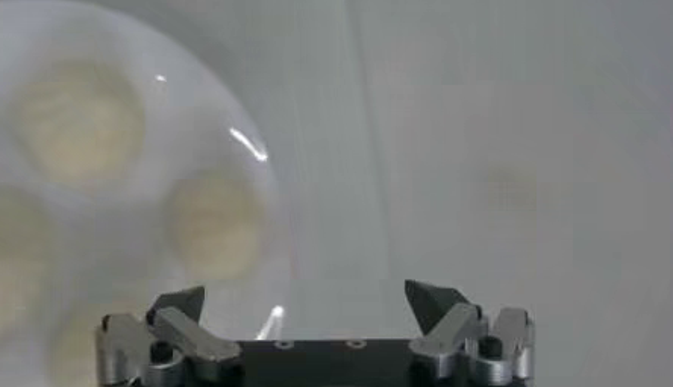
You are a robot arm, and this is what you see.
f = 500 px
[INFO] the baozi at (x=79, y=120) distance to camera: 32 cm
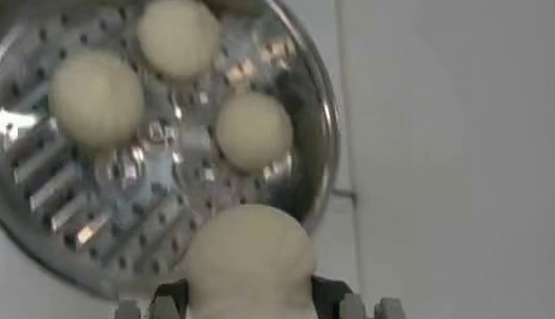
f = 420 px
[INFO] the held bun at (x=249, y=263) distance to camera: 23 cm
